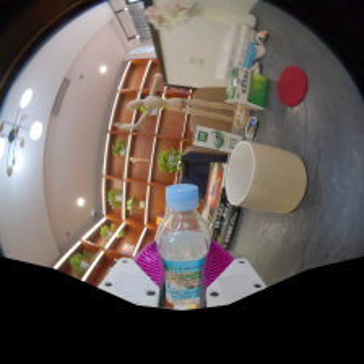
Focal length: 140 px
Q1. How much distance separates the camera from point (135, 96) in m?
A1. 2.18 m

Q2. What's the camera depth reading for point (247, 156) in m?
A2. 0.17 m

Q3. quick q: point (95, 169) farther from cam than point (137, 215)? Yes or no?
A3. no

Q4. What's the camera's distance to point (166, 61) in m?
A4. 0.70 m

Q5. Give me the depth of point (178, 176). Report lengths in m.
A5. 2.45 m

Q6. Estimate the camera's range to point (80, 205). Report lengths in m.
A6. 1.95 m

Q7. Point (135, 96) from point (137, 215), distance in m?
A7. 2.30 m

